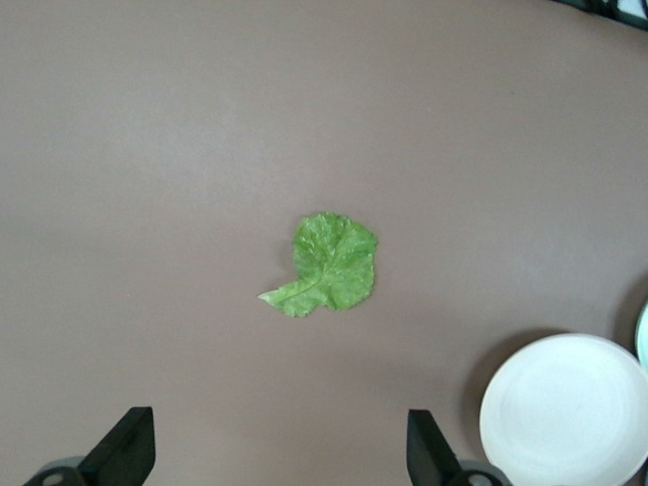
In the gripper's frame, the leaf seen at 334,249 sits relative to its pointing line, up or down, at 5.6 centimetres up.
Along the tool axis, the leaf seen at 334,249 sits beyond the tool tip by 40.7 centimetres.
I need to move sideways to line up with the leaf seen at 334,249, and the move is 4.5 centimetres right.
